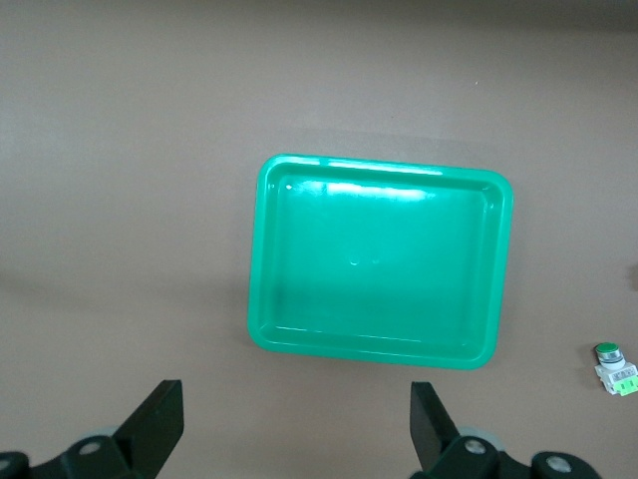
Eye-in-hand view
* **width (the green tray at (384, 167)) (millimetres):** 330
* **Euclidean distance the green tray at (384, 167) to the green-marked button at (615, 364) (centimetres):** 40.5
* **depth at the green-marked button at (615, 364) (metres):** 0.510
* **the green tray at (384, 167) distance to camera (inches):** 19.7
